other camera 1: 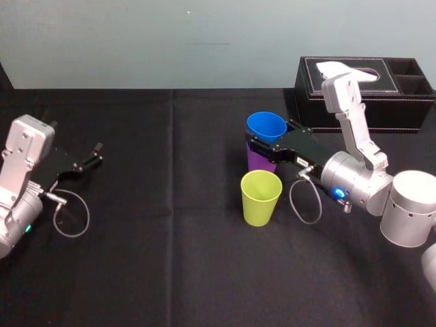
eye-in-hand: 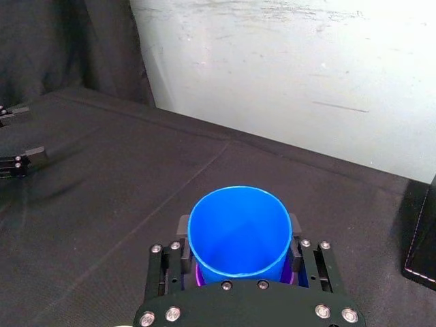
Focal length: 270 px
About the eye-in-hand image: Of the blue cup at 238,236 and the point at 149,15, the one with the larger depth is the point at 149,15.
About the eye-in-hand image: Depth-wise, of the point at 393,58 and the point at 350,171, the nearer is the point at 350,171.
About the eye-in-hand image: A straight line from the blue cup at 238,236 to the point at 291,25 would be 54.5 cm long.
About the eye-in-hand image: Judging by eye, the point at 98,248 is 29.9 cm from the camera.
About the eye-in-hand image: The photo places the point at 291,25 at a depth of 58.2 cm.
